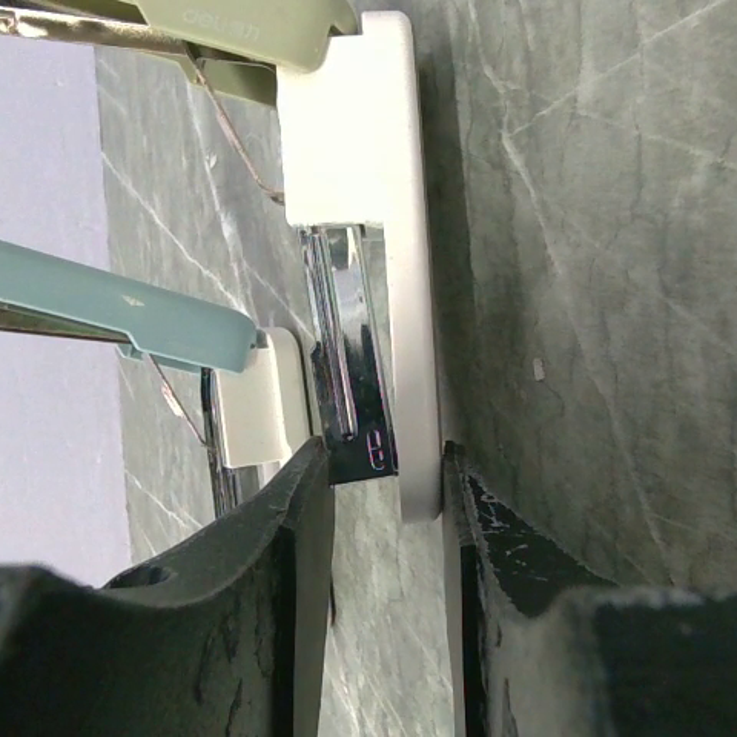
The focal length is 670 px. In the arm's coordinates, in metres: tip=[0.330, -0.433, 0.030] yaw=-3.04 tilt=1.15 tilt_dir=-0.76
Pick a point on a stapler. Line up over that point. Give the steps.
Stapler: at (300, 57)
Going straight down, the gripper lands at: (445, 443)
Offset right in the picture: about -0.001 m
Offset up in the picture: about 0.081 m
Picture right, in the arm's axes = (cos(yaw), sin(yaw)) = (cos(-3.04), sin(-3.04)) = (-0.995, -0.101)
Picture up, in the arm's axes = (-sin(yaw), cos(yaw)) = (0.101, -0.995)
Move = offset right * picture right + offset up * picture up = -0.001 * (-0.995, -0.101) + 0.081 * (0.101, -0.995) = (0.009, -0.080) m
Target = tip + move = (0.330, -0.433) + (0.009, -0.080) = (0.339, -0.513) m
Distance to move = sqrt(0.009^2 + (-0.080)^2) = 0.081 m
Lined up already (within 0.02 m)? 0.081 >= 0.02, so no
